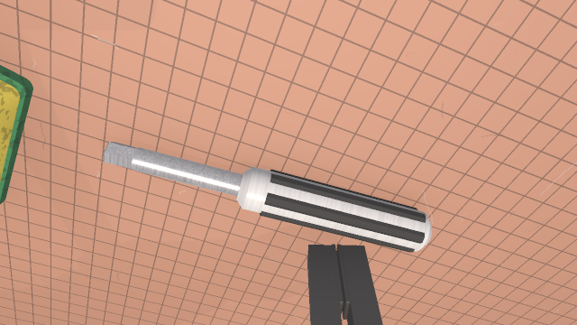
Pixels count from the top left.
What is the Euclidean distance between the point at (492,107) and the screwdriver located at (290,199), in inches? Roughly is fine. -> around 3 inches
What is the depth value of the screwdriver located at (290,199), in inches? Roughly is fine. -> around 5 inches
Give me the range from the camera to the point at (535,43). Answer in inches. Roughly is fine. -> around 4 inches
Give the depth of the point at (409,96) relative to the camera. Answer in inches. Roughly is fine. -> around 5 inches
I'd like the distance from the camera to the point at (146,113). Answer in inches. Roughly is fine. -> around 5 inches
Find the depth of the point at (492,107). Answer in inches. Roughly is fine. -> around 5 inches
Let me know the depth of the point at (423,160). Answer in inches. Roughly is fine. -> around 5 inches
